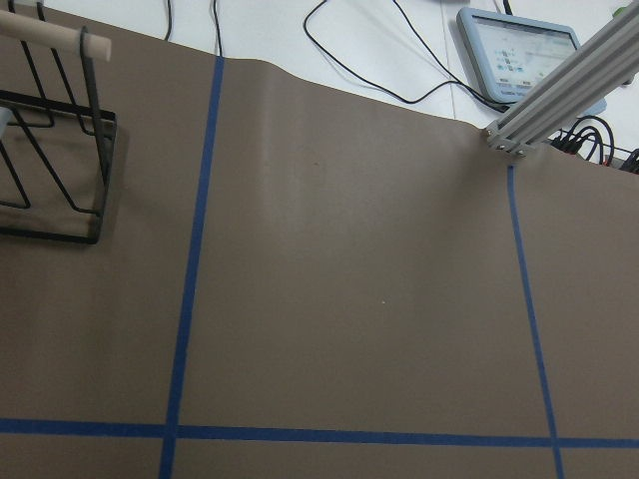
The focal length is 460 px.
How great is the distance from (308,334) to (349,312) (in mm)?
52

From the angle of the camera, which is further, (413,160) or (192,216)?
(413,160)

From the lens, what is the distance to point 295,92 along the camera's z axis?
0.555 meters

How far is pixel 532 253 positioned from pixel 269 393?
38.5 centimetres

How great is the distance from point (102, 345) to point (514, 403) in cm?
42.0

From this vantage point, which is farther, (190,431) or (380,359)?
(380,359)

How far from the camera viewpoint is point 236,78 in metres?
0.532

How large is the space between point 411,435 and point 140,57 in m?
0.482

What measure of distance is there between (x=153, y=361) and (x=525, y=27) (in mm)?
929

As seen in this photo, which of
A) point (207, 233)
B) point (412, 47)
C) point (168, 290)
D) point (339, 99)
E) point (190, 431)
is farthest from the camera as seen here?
point (412, 47)

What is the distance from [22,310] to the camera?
1.227 feet

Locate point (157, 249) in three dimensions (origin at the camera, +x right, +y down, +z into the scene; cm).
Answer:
(-15.0, 0.8, 43.0)

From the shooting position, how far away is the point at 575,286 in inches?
23.65

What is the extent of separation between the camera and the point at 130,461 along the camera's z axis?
0.362 meters

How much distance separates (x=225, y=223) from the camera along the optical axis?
46.3 centimetres

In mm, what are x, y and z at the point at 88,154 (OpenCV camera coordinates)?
(-218, -82, 437)

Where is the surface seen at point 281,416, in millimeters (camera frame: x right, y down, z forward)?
(-34, 157, 414)

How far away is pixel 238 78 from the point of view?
1.748ft

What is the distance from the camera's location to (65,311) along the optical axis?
15.14 inches

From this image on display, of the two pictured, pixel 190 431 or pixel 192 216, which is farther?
pixel 192 216

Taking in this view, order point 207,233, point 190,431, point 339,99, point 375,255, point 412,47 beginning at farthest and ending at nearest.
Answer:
point 412,47, point 339,99, point 375,255, point 207,233, point 190,431

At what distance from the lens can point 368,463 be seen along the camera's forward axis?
0.426m

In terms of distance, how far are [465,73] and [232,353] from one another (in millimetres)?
689
